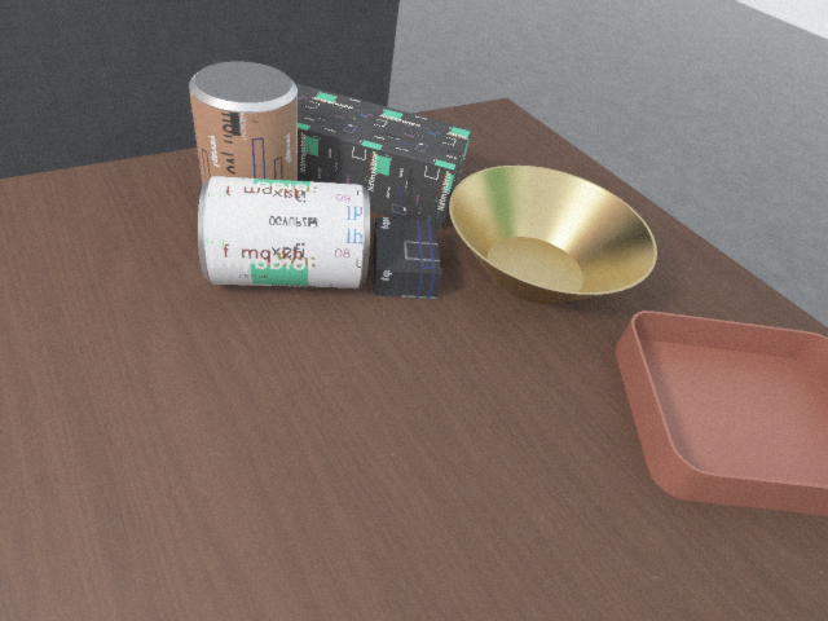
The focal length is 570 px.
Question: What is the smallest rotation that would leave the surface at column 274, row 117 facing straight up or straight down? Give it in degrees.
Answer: 90

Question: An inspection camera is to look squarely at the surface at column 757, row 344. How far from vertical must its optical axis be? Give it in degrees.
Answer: 90

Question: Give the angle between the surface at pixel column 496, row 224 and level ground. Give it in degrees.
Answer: 50

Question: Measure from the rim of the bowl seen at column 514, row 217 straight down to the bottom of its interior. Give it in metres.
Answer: 0.046

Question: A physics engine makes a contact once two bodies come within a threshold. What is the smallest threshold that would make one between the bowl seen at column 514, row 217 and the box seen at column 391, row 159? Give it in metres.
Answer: 0.006

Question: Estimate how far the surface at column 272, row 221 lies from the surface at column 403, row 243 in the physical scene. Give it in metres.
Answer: 0.105

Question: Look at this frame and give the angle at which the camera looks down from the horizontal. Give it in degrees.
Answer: 44

